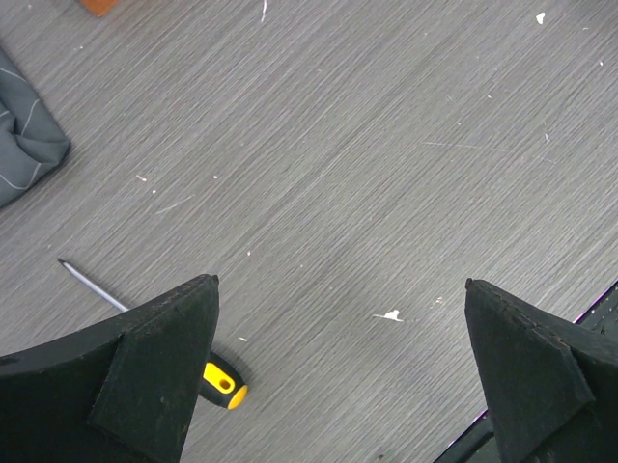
Estimate depth: the spot at <602, 224>. Report lengths in cm. Number only.
=> 30.4
Find which of the spot at <427, 375> and the spot at <4, 68> lies farther from the camera.
=> spot at <4, 68>
Quick check: how far is the spot at <602, 224> from the spot at <281, 114> (cm)? Number only.
=> 27.6
The spot at <281, 114> is how far from the camera (cm)? Number only.
=> 36.4
In this photo, does the spot at <509, 127> lie less than 20 cm from the point the shot was taken from? (yes/no)
=> no
Depth estimate for the spot at <23, 81>, please. Report lengths in cm. Number only.
=> 40.4
I'd like the distance from the camera to the spot at <202, 261>. Report lengths in cm. Number only.
=> 35.8
